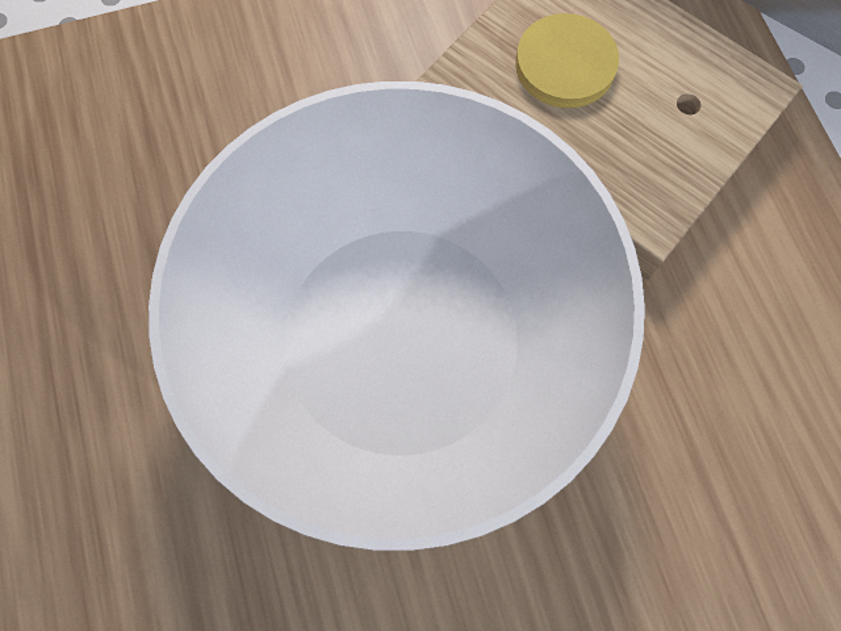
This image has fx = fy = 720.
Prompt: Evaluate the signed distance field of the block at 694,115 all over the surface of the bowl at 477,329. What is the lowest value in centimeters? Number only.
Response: 1.7

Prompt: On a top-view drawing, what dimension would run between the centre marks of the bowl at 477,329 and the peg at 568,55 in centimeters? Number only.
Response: 12.9

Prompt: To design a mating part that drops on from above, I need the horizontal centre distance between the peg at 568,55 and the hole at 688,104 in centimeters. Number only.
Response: 5.1

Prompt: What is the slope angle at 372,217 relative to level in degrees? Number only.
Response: 44

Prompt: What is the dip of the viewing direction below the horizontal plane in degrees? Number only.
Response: 72

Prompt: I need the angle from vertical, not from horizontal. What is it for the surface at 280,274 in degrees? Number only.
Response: 44

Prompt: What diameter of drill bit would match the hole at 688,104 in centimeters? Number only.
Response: 1.0

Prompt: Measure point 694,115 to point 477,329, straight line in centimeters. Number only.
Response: 12.1

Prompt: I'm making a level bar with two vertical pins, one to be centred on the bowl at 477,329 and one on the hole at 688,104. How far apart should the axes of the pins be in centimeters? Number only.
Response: 14.6

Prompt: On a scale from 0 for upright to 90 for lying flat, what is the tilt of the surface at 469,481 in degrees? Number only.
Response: 37

